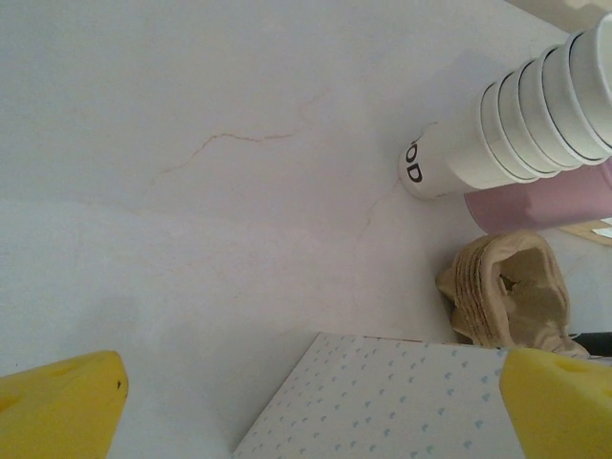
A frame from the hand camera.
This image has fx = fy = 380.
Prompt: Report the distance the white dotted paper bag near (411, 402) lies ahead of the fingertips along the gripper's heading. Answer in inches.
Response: Roughly 2.1 inches.

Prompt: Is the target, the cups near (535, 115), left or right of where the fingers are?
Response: Right.

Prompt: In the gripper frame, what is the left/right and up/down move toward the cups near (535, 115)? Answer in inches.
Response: Right 5.9 inches, up 1.3 inches.

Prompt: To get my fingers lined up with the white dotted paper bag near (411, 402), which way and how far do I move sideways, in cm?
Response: Right 4.7 centimetres.

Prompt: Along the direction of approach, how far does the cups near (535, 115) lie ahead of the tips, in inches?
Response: Roughly 7.4 inches.

